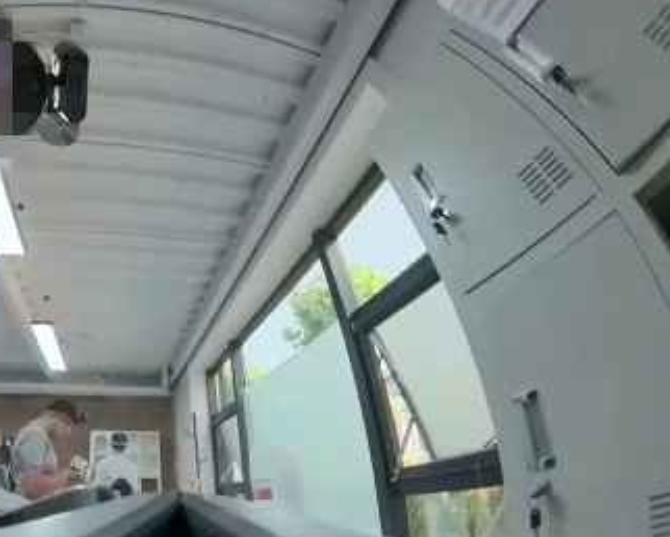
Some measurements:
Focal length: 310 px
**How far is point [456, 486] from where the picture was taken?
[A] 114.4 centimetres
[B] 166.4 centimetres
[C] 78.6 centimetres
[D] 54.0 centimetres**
A

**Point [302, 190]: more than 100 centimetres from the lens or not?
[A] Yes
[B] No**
A

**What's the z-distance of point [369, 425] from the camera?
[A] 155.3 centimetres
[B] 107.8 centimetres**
A

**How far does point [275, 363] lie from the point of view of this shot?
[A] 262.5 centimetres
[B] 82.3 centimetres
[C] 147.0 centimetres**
A

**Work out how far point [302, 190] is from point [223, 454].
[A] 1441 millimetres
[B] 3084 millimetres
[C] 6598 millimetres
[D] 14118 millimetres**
B

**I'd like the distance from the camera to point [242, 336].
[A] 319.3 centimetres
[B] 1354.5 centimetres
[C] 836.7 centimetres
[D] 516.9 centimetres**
A

